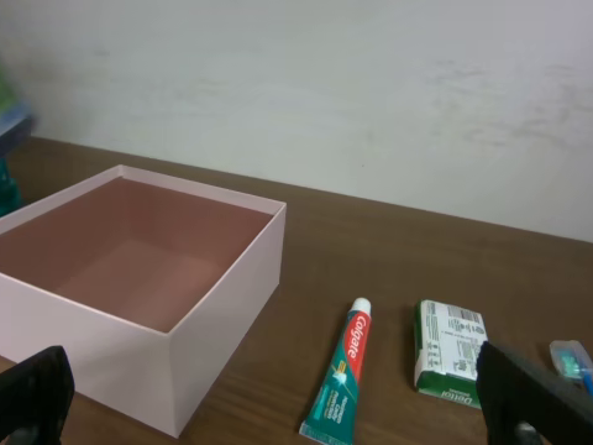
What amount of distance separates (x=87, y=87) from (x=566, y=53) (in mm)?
712

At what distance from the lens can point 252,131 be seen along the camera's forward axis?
0.64 metres

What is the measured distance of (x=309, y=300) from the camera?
39.7cm

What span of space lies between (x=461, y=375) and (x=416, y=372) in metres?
0.03

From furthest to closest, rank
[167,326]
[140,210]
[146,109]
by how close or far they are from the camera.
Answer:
[146,109]
[140,210]
[167,326]

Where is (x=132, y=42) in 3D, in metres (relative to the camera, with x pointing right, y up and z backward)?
(-0.263, 0.289, -0.620)

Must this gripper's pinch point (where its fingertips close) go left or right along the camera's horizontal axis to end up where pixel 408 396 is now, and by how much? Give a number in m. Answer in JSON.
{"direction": "right", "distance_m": 0.092}

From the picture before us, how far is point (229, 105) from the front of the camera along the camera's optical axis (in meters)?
0.63

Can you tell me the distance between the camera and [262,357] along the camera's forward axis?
0.33 m

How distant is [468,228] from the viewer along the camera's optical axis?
579 mm

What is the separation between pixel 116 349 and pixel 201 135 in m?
0.49

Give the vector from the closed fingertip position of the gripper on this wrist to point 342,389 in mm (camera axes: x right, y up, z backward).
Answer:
(40, -84, -193)

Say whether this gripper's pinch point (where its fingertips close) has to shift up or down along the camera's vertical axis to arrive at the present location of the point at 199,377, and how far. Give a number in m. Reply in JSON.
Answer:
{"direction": "down", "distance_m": 0.071}

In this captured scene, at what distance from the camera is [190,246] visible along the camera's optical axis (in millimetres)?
434

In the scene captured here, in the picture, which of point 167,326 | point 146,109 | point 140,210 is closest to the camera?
point 167,326

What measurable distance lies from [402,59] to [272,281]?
34.9 cm

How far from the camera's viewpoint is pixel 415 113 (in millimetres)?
562

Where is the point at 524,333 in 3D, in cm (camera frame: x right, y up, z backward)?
(21.2, -10.3, -39.0)

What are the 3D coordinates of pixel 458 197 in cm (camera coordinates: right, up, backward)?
(23.2, 3.6, -59.6)

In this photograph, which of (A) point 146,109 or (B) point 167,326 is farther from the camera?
(A) point 146,109

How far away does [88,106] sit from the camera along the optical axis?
27.42 inches

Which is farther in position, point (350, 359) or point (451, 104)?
point (451, 104)

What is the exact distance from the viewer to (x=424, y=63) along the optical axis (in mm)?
532

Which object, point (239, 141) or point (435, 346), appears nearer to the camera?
point (435, 346)

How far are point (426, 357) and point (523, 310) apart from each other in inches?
6.73

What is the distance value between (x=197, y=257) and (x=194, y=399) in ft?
0.63

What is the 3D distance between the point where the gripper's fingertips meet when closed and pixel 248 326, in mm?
266
